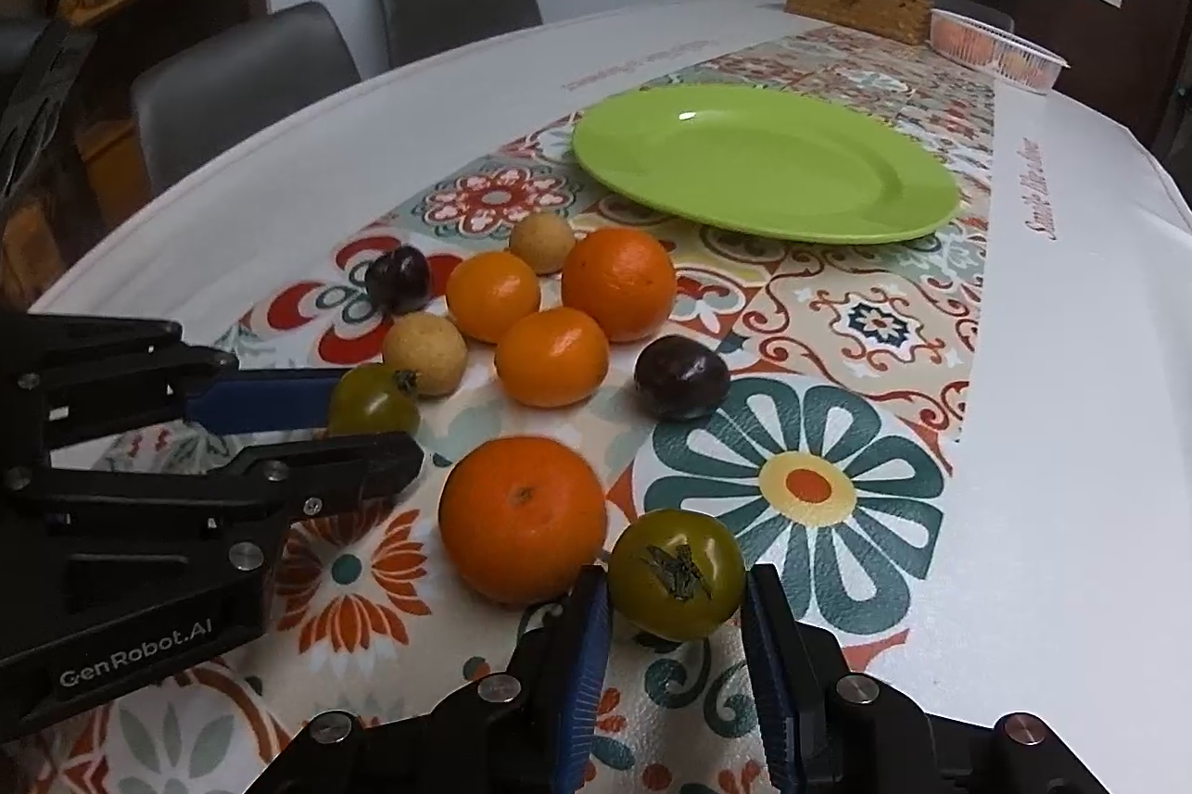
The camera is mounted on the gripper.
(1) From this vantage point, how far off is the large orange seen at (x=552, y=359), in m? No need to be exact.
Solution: The distance between the lens and the large orange seen at (x=552, y=359) is 0.16 meters.
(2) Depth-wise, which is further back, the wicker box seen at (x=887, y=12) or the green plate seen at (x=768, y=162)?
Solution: Ranking the wicker box seen at (x=887, y=12) and the green plate seen at (x=768, y=162) by depth, the farther comes out as the wicker box.
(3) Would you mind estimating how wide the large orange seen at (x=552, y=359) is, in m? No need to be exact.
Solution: To grasp the large orange seen at (x=552, y=359), the gripper must open about 0.03 meters.
